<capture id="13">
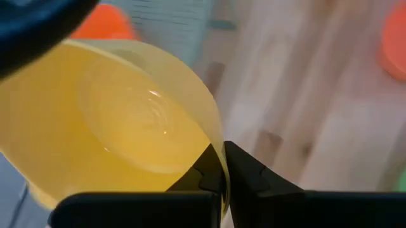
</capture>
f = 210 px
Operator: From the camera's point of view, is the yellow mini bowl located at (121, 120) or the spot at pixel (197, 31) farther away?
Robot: spot at pixel (197, 31)
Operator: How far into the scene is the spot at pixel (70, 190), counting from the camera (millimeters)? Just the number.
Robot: 134
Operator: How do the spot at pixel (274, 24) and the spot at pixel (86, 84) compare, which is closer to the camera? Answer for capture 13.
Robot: spot at pixel (86, 84)
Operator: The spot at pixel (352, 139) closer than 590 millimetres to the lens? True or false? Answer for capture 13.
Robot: True
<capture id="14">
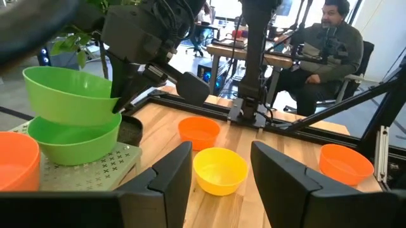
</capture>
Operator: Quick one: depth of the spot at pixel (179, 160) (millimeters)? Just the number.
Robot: 81
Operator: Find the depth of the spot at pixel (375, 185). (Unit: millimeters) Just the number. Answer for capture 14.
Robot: 513
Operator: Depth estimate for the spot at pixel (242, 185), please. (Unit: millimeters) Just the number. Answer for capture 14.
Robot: 464
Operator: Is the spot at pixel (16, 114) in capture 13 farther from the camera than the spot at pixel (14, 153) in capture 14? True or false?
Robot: False
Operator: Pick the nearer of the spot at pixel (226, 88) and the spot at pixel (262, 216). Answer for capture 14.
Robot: spot at pixel (262, 216)
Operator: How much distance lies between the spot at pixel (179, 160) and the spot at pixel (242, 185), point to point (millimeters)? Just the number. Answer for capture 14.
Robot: 419
